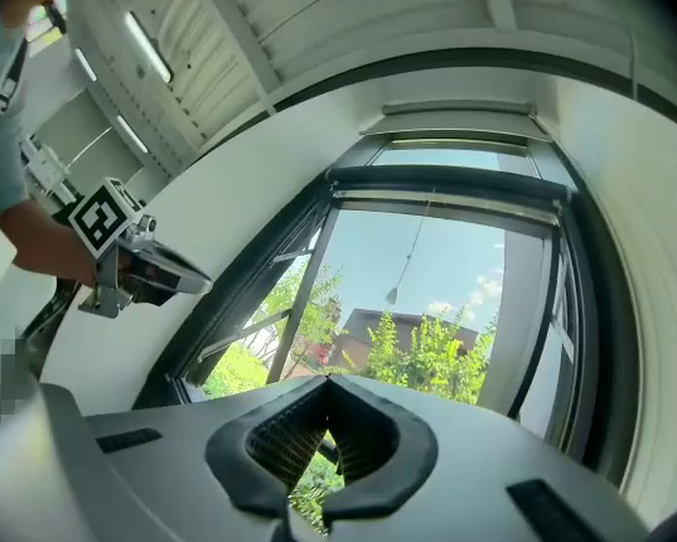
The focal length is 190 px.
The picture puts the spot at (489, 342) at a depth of 0.357 m.
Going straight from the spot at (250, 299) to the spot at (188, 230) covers 0.239 m.
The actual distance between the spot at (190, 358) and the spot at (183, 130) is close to 3.419 m.
